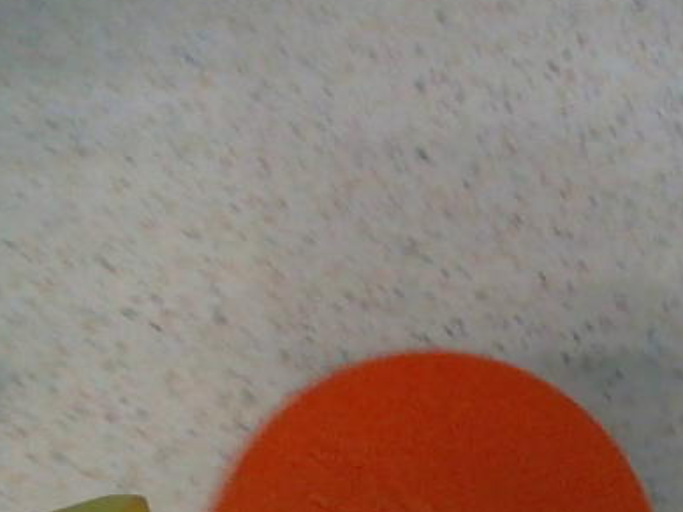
Estimate the distance from the camera to the surface at (x=30, y=463).
a: 21 centimetres
b: 40 centimetres
c: 74 centimetres
=> a
the depth at the surface at (x=426, y=219)?
a: 22 centimetres
b: 15 centimetres
=> a
Report the depth value at the surface at (x=18, y=312).
a: 24 centimetres
b: 12 centimetres
c: 6 centimetres
=> a
What distance separates the surface at (x=497, y=153) from the camera?
a: 48 centimetres
b: 23 centimetres
c: 98 centimetres
=> b
Find the distance between the surface at (x=624, y=150) and the camera.
a: 3 centimetres
b: 6 centimetres
c: 12 centimetres
d: 22 centimetres
=> d
Tell me the distance from the viewpoint to the surface at (x=190, y=368).
a: 38 centimetres
b: 22 centimetres
=> b
How far back from the lens is the surface at (x=356, y=359)?
a: 13 centimetres
b: 20 centimetres
=> b
